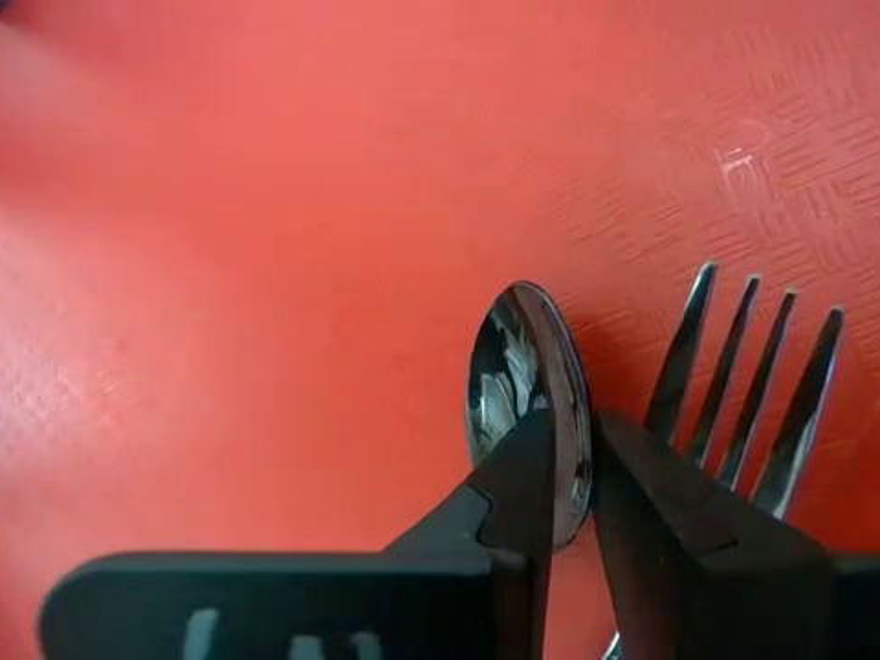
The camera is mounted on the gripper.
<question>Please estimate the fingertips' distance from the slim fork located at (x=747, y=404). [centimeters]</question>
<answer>3.1 centimeters</answer>
